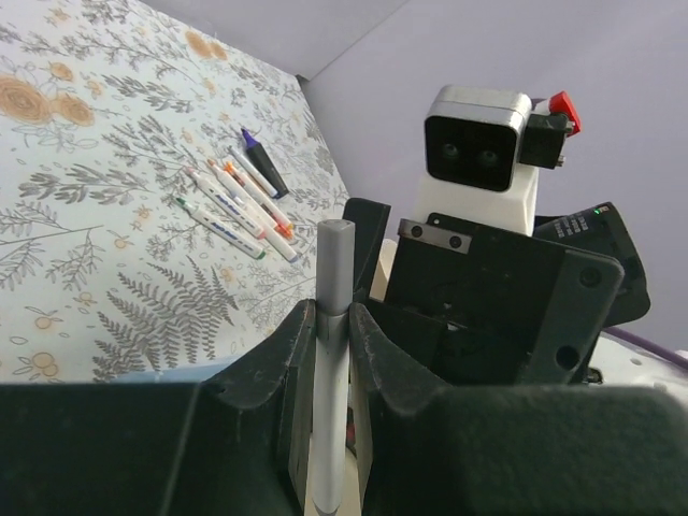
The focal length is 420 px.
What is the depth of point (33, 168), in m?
0.30
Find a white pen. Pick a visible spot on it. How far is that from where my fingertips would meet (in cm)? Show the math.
Where the fingertips would meet: at (331, 313), depth: about 14.9 cm
White pen: at (197, 212), depth: about 41.0 cm
Forward = object depth - fingertip depth = 41.0 - 14.9 = 26.1 cm
Right of the fingertips: about -13.4 cm
Down from the fingertips: about -6.6 cm
Total distance = sqrt(forward^2 + right^2 + down^2) = sqrt(26.1^2 + (-13.4)^2 + (-6.6)^2) = 30.1 cm
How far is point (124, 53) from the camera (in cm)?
42.7
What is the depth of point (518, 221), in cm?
18.7
